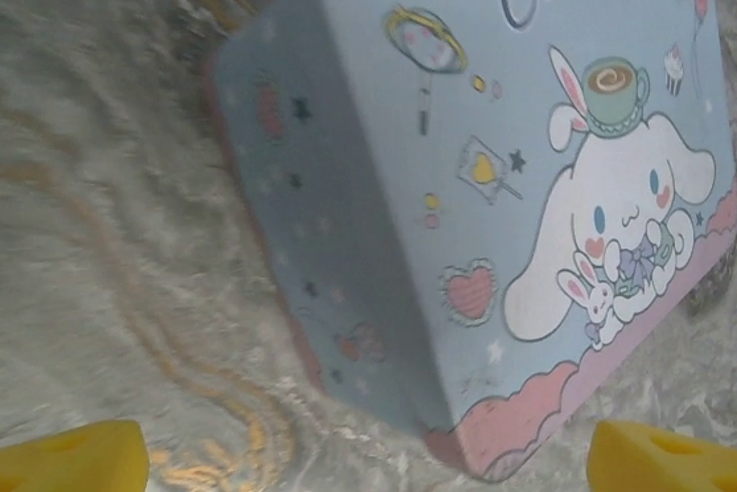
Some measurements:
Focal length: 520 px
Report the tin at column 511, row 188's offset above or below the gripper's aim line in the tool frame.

3.0 cm up.

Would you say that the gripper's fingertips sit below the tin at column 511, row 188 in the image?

Yes.

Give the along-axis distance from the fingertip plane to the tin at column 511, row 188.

Approx. 5.5 cm.

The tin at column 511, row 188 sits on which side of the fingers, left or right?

Right!

